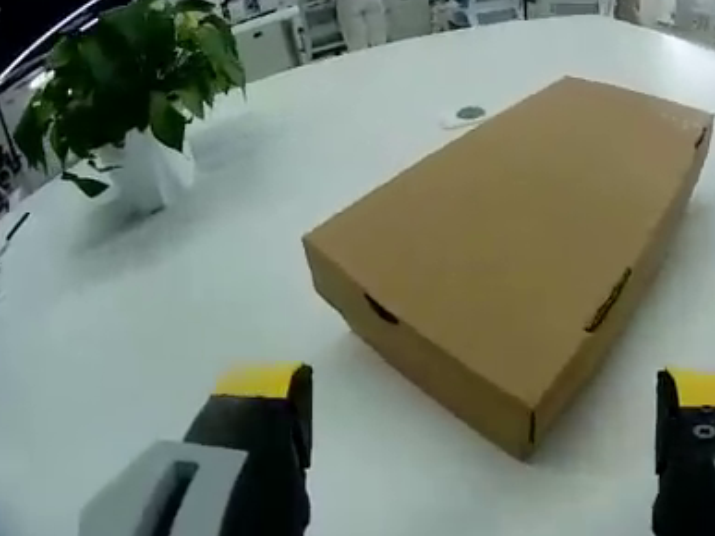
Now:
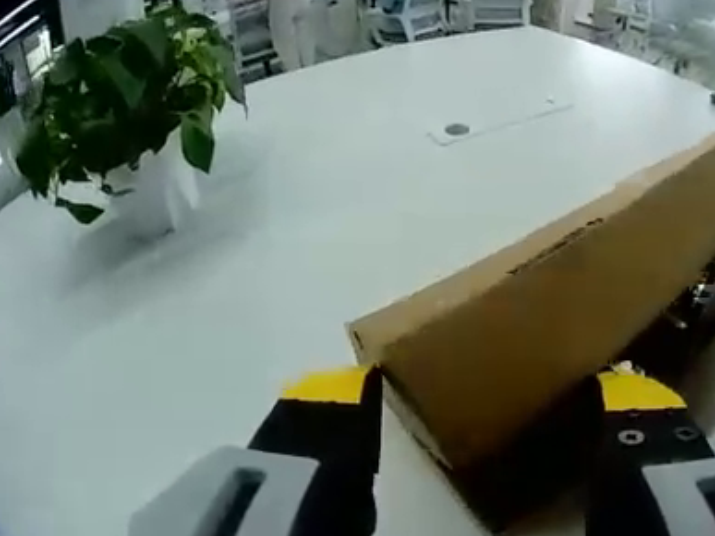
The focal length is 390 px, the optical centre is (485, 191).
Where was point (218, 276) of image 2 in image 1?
[181, 255]
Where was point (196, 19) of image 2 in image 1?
[198, 4]
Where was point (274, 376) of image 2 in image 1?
[184, 363]
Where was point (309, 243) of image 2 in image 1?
[267, 229]
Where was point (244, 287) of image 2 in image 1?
[196, 269]
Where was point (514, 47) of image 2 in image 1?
[568, 33]
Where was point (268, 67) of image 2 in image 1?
hidden
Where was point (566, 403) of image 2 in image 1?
on the gripper
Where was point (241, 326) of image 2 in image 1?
[178, 307]
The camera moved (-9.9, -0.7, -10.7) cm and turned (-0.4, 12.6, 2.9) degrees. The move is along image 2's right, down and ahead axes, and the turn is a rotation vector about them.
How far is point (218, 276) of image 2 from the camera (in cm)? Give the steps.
In image 1: (181, 255)
Lens distortion: too large to triangulate
Depth by eye: about 36.1 cm
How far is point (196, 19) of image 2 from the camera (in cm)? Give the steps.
In image 1: (198, 4)
Lens distortion: too large to triangulate
Depth by eye: about 39.7 cm
